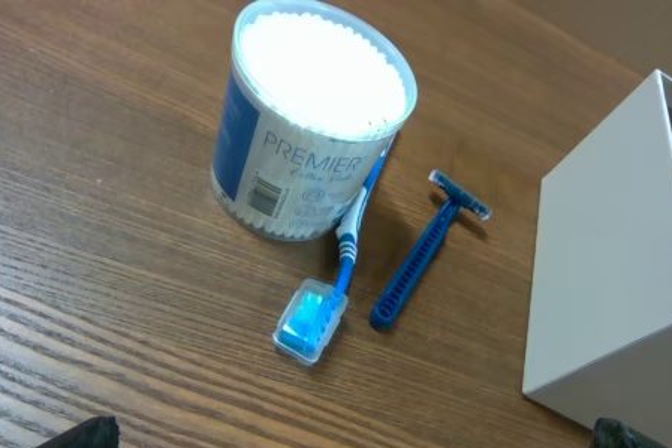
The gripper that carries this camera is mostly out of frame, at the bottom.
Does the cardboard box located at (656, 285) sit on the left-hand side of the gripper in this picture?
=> No.
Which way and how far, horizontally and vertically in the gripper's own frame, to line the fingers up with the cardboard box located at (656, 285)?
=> Right 12.4 cm; down 2.1 cm.
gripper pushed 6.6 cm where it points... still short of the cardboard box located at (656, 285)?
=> Yes.
